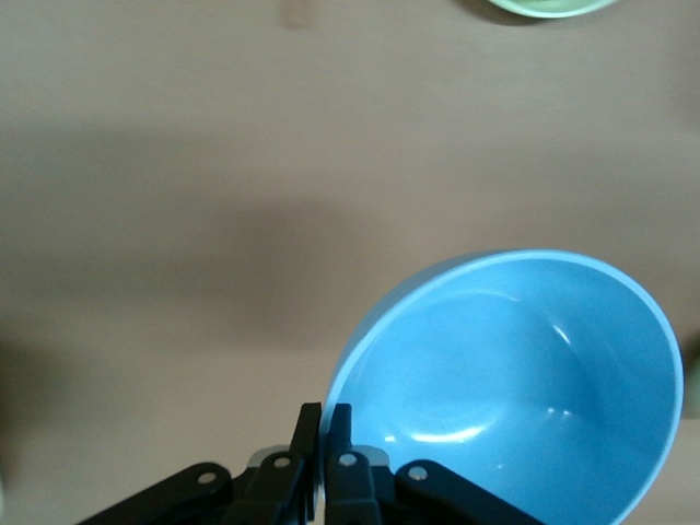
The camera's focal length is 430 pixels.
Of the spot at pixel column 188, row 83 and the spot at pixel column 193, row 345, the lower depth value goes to the spot at pixel column 188, row 83.
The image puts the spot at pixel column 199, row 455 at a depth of 43.8 centimetres.
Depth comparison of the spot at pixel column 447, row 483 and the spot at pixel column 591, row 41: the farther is the spot at pixel column 591, row 41.
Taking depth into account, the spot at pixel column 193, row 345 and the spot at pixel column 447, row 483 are 33.2 centimetres apart.
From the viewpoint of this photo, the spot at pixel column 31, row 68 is 29.2 centimetres away.
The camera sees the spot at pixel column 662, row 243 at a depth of 41.3 centimetres.
